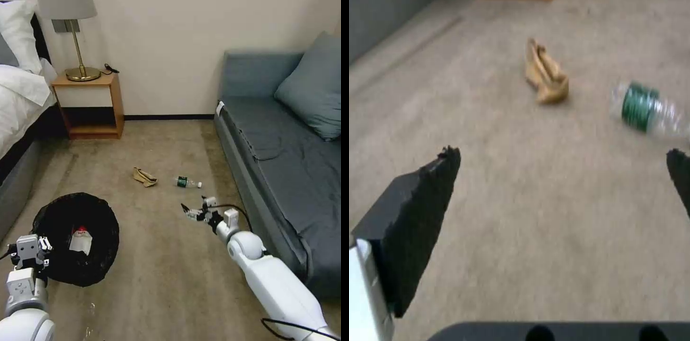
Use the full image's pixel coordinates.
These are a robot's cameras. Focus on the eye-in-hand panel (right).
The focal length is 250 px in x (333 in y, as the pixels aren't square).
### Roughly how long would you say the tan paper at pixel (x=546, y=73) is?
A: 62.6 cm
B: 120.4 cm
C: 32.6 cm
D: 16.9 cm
D

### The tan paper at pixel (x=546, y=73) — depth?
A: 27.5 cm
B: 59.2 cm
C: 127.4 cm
B

